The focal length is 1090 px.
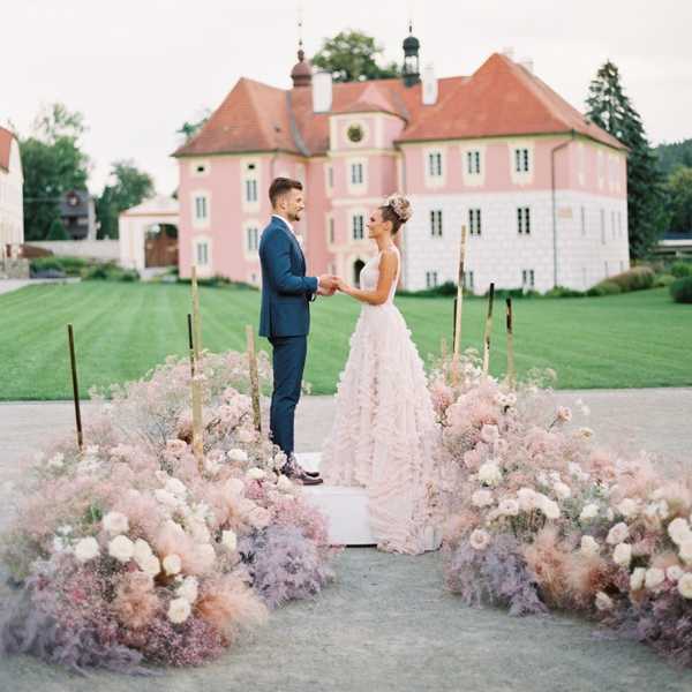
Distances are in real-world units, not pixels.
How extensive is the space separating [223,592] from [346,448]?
2.29 m

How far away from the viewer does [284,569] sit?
5.64 m

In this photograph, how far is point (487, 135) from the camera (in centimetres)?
4681

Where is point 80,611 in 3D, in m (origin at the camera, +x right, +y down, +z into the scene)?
(-1.09, 1.09, 4.46)

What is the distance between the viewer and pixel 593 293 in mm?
44312

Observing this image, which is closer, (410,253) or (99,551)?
(99,551)

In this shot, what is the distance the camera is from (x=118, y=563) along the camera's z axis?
4645 millimetres

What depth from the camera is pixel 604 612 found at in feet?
17.0

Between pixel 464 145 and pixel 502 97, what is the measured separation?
2.74m

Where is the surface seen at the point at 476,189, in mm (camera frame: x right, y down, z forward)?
(5757, -6873, 47781)

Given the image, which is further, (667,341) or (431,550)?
(667,341)

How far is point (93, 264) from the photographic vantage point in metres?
55.9

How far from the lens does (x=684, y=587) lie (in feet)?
14.7

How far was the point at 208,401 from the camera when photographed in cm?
716

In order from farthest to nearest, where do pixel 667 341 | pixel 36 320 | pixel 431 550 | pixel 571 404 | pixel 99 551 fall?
pixel 36 320
pixel 667 341
pixel 571 404
pixel 431 550
pixel 99 551

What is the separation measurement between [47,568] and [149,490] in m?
0.68

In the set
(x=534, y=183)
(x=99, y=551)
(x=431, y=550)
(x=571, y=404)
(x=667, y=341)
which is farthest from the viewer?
(x=534, y=183)

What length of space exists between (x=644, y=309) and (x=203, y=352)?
2732cm

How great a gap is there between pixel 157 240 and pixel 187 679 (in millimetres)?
65338

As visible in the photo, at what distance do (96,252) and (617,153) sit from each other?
116 feet

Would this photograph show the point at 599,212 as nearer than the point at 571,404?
No

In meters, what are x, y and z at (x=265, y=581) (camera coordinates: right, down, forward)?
(-0.41, 1.21, 5.56)

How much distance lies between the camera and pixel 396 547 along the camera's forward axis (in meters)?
6.58
